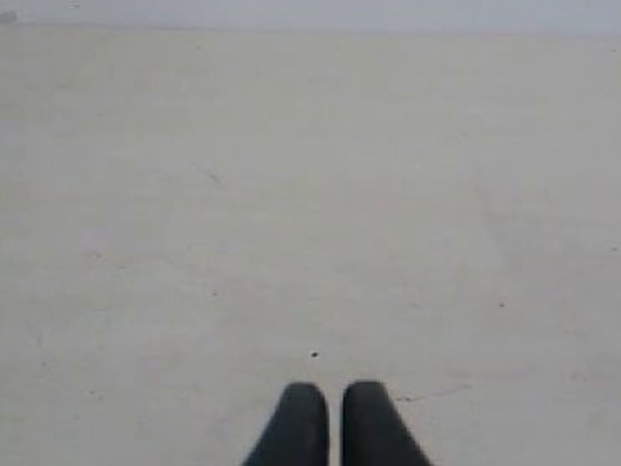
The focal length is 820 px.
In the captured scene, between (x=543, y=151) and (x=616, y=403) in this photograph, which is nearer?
(x=616, y=403)

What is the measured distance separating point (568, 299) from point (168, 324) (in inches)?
7.81

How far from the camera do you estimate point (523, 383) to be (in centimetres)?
36.5

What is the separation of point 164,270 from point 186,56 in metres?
0.269

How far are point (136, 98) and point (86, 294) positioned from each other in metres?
0.214

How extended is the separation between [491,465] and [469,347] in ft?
0.219

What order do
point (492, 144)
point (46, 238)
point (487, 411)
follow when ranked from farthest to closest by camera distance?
point (492, 144) → point (46, 238) → point (487, 411)

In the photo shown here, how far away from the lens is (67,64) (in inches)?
24.61

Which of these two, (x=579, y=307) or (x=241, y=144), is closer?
(x=579, y=307)

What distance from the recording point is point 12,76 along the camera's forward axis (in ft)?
1.991

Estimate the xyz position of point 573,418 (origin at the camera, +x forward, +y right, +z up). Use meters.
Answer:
(0.350, 0.112, -0.079)

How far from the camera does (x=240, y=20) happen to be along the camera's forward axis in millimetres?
685

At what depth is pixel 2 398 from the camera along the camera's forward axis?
35.6 centimetres

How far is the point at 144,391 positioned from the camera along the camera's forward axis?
1.180ft

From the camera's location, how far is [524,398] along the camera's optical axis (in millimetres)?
359

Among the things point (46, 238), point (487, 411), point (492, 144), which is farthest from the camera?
point (492, 144)

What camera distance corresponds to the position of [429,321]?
39.9 centimetres

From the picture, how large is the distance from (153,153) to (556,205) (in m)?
0.250

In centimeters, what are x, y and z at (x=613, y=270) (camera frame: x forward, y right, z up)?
(43.2, 16.1, -2.0)

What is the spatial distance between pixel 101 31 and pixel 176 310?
35.9 cm

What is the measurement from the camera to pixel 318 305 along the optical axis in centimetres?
40.7

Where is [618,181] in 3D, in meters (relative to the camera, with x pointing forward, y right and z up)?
(0.506, 0.191, 0.032)

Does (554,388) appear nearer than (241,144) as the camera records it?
Yes
